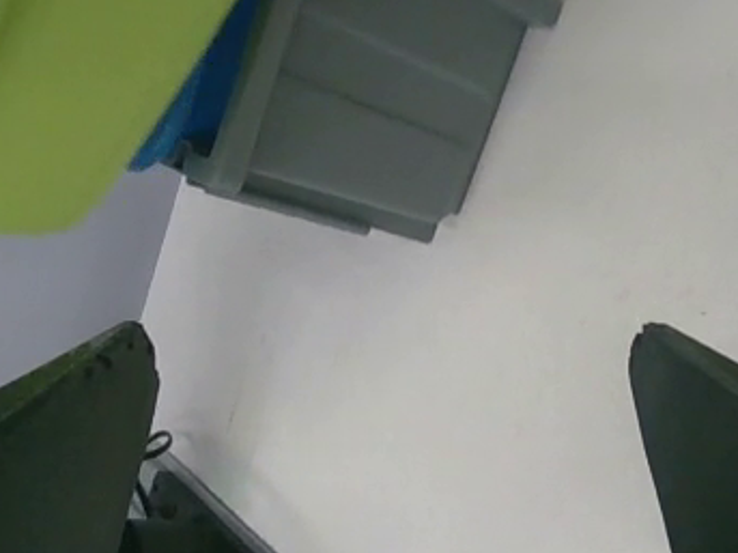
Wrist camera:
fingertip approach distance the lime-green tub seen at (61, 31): 15 centimeters.
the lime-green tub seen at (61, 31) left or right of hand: Left.
